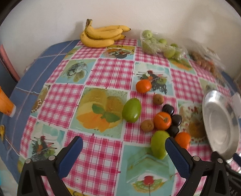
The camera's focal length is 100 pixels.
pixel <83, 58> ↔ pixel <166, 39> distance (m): 0.369
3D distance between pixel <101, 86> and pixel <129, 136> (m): 0.146
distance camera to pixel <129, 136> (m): 0.184
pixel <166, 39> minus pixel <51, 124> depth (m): 0.169
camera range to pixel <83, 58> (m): 0.329
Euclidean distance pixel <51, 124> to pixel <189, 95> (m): 0.382
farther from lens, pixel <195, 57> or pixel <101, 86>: pixel <195, 57>
